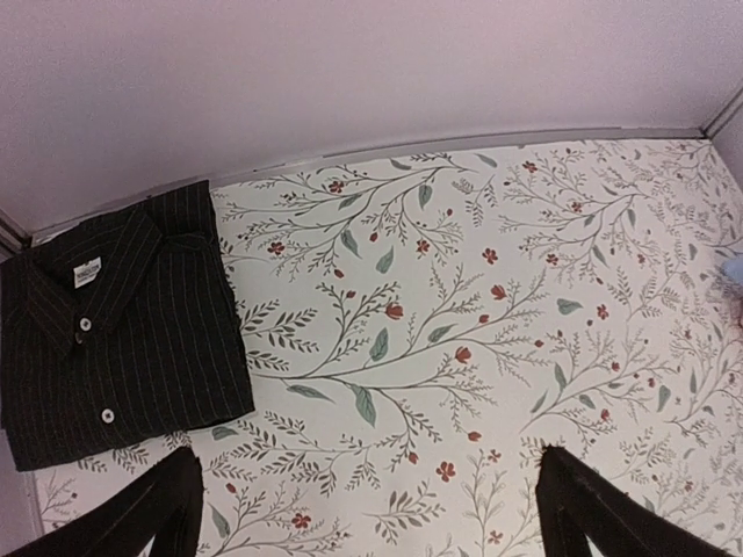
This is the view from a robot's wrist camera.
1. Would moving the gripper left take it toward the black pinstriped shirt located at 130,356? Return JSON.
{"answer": true}
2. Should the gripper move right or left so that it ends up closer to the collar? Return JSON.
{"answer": "left"}
